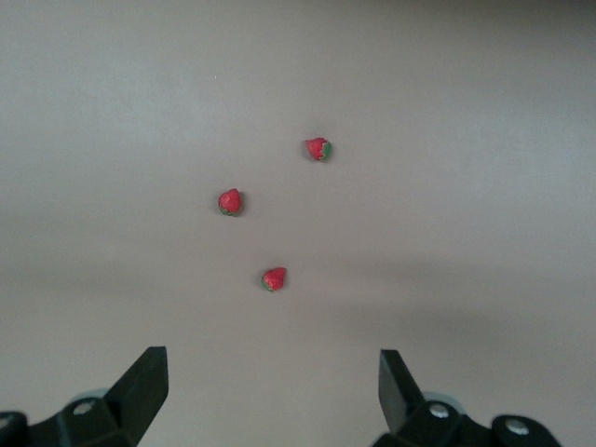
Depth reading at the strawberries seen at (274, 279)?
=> 52.3 cm
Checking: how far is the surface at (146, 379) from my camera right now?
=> 12.9 cm
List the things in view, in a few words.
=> Three strawberries, two gripper fingers, a plain surface
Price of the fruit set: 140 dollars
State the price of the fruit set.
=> 140 dollars
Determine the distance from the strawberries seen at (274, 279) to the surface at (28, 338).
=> 40.0 cm
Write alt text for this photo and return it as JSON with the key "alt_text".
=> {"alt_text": "Three red strawberries spread out on a plain greyish surface, with two dark gripper fingers at the bottom edge."}
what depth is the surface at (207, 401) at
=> 57.5 cm
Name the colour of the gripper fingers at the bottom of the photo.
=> Black
